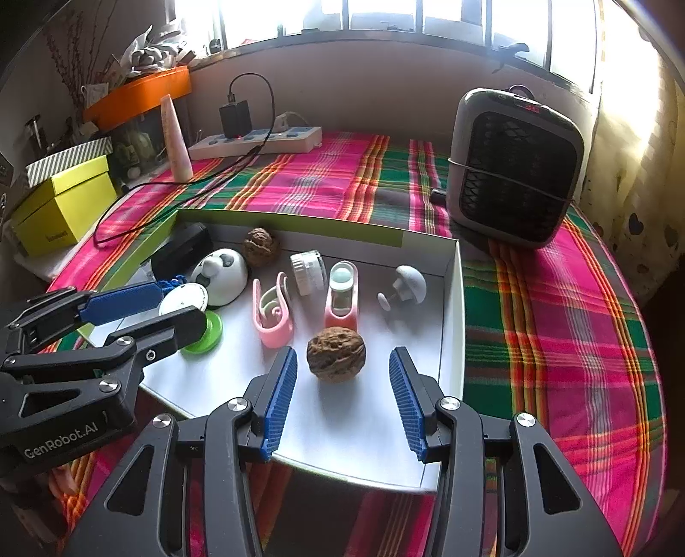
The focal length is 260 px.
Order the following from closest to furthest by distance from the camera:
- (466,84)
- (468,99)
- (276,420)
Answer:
1. (276,420)
2. (468,99)
3. (466,84)

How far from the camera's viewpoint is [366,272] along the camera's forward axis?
18.7 cm

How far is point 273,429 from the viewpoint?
0.240ft

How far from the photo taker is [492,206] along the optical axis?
0.616ft

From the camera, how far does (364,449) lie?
0.111 m

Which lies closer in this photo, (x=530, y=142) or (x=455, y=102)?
(x=530, y=142)

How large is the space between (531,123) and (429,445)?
21.4 cm

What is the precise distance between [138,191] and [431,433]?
52.5 cm

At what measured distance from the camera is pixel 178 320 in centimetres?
10.5

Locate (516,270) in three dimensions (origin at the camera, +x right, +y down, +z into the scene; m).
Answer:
(0.150, -0.014, 0.188)

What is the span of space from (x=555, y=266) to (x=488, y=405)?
16.9 cm

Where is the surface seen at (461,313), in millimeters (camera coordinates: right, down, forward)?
(60, 13, 120)

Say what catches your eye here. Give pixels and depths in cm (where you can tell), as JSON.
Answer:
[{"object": "wrinkled brown walnut", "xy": [336, 353], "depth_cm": 12.2}, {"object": "shallow white cardboard tray", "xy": [453, 300]}]

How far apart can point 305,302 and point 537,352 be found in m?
0.163

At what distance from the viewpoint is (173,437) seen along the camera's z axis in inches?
2.24

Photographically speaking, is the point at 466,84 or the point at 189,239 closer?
the point at 189,239

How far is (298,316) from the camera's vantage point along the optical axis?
0.542 ft

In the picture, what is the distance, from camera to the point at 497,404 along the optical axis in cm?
12.0
